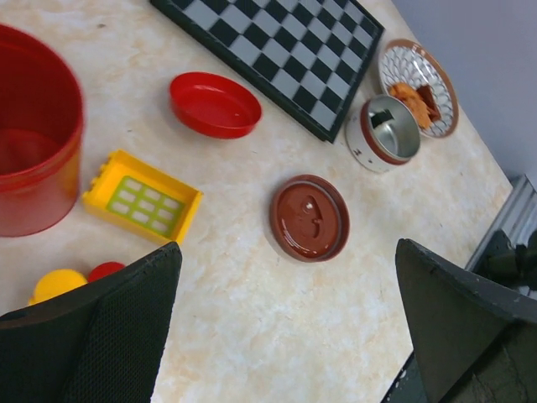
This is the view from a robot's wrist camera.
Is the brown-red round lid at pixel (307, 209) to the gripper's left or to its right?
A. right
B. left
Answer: A
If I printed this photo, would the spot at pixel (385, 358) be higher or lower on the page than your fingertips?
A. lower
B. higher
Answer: A
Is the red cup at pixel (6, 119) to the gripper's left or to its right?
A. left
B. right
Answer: A
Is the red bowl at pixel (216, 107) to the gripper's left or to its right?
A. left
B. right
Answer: A
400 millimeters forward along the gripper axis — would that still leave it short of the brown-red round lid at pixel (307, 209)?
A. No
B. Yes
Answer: A
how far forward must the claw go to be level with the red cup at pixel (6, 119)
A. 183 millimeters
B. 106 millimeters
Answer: A
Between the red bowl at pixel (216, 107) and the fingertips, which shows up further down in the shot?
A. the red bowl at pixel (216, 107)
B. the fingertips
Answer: B
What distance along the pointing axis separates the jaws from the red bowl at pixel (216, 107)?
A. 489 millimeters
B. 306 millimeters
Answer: B
